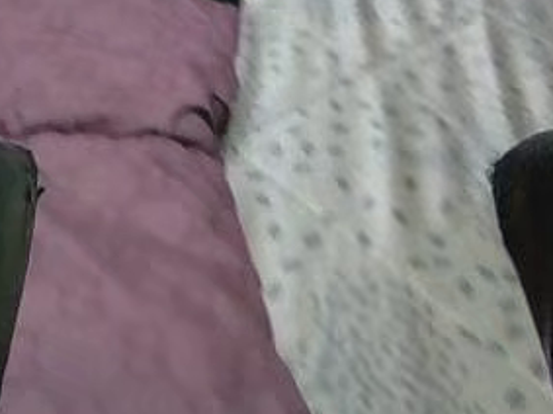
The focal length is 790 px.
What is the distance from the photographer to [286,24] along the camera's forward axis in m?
0.42

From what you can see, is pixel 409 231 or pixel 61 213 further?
pixel 409 231

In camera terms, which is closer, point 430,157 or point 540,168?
point 540,168

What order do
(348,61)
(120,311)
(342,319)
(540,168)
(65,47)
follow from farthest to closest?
1. (348,61)
2. (65,47)
3. (342,319)
4. (120,311)
5. (540,168)

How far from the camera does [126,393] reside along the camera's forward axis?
22.4 centimetres

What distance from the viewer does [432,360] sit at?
285 millimetres

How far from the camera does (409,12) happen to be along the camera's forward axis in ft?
1.47

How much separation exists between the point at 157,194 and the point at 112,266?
0.04 meters

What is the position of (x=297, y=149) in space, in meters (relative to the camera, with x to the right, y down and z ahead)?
(0.009, -0.026, 0.354)

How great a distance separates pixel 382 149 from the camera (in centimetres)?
36.2

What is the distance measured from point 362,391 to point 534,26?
0.891 feet

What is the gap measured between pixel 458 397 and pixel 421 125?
0.14 m

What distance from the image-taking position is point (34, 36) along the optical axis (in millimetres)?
343

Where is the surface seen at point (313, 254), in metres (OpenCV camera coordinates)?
(0.014, 0.018, 0.312)

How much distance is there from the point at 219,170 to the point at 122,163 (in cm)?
3.7

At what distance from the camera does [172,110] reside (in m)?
0.32

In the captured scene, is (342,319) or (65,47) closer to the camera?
(342,319)

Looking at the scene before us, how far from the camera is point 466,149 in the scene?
370mm

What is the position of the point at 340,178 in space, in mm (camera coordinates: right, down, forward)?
(27, -13, 345)

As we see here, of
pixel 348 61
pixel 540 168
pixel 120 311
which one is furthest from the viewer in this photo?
pixel 348 61

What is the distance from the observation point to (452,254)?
32.0cm

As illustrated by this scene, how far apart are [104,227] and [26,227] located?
0.533 feet

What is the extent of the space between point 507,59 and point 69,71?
0.23m
